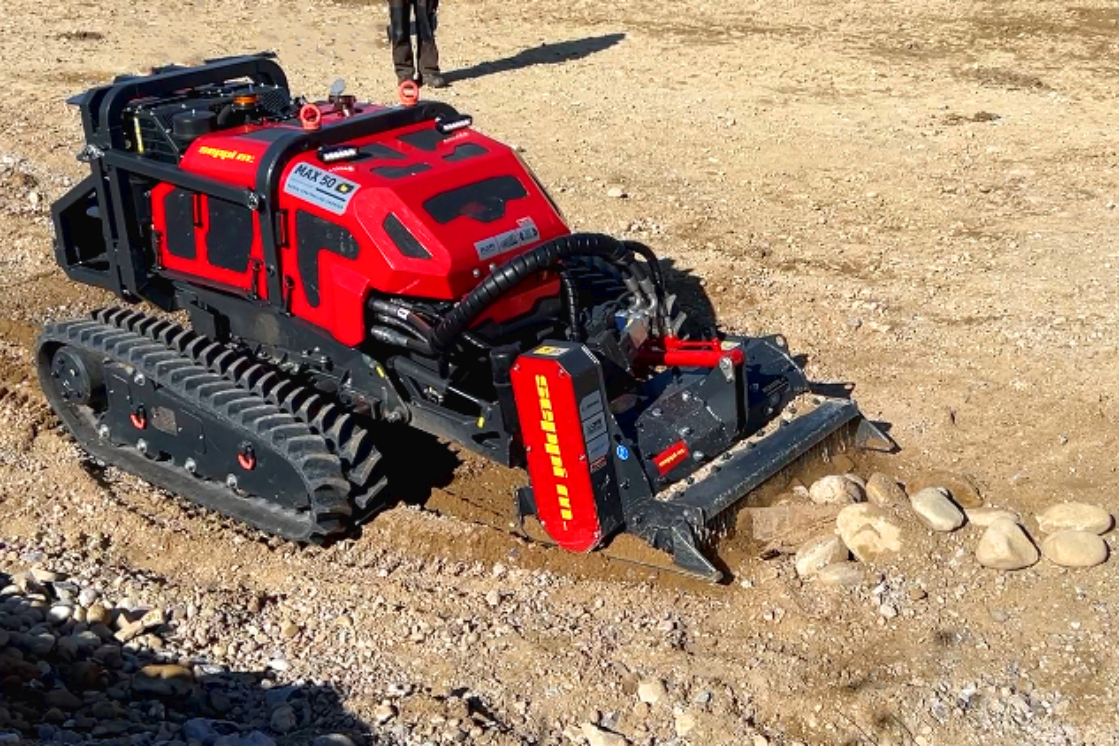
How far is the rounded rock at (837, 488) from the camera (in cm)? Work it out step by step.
Endpoints: (808, 491), (864, 489)
True span: about 28.4 cm
Span in pixels = sqrt((864 - 808)^2 + (491 - 489)^2) = 56 px
Focal length: about 1530 px
Distance = focal length * true span / span in pixels = 1530 * 28.4 / 56 = 775.9 cm
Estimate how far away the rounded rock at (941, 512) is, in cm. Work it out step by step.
Endpoints: (921, 488), (954, 530)
True span: about 26.8 cm
Span in pixels = sqrt((954 - 921)^2 + (530 - 488)^2) = 53 px
Distance = focal length * true span / span in pixels = 1530 * 26.8 / 53 = 773.7 cm
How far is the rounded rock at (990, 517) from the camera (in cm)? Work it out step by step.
Endpoints: (966, 517), (1020, 517)
True span: about 27.1 cm
Span in pixels = 1020 - 966 = 54 px
Distance = focal length * true span / span in pixels = 1530 * 27.1 / 54 = 767.8 cm
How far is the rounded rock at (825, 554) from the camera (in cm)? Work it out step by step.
Endpoints: (794, 567), (844, 544)
True span: about 26.6 cm
Span in pixels = sqrt((844 - 794)^2 + (567 - 544)^2) = 55 px
Distance = focal length * true span / span in pixels = 1530 * 26.6 / 55 = 740.0 cm
